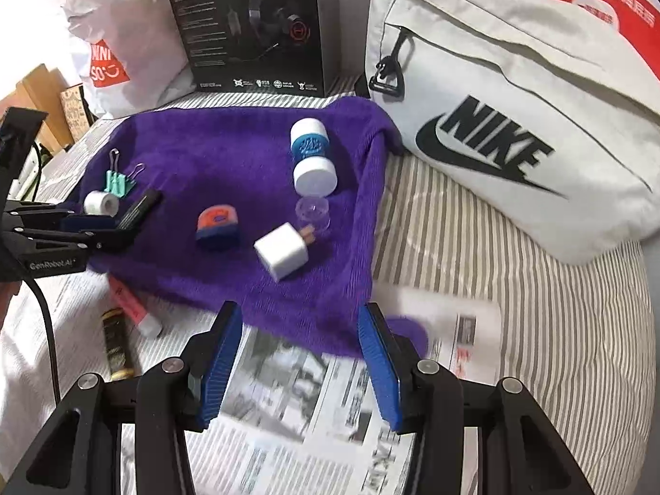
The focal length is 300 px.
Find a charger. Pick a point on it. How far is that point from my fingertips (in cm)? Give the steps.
Where the fingertips would meet: at (303, 315), depth ≈ 12.9 cm
Charger: at (282, 251), depth ≈ 20.1 cm
Forward = object depth - fingertip depth = 20.1 - 12.9 = 7.2 cm
Right of the fingertips ≈ -1.3 cm
Down from the fingertips ≈ -2.5 cm
Total distance = sqrt(forward^2 + right^2 + down^2) = sqrt(7.2^2 + (-1.3)^2 + (-2.5)^2) = 7.7 cm
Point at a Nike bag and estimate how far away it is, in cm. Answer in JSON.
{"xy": [510, 113], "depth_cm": 16.8}
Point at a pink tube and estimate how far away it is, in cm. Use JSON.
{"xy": [129, 306], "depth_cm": 20.8}
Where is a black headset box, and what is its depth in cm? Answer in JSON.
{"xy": [251, 13], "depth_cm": 28.4}
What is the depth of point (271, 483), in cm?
13.6
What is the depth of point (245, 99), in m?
0.390
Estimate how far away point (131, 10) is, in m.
0.263
